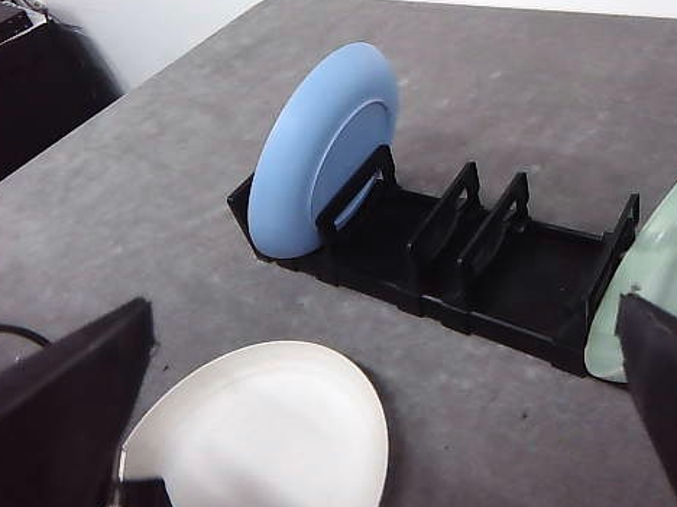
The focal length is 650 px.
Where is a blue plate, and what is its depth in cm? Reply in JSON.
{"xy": [336, 119], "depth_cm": 49.6}
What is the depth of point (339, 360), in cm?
48.5
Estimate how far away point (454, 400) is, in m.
0.46
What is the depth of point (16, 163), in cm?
170.6
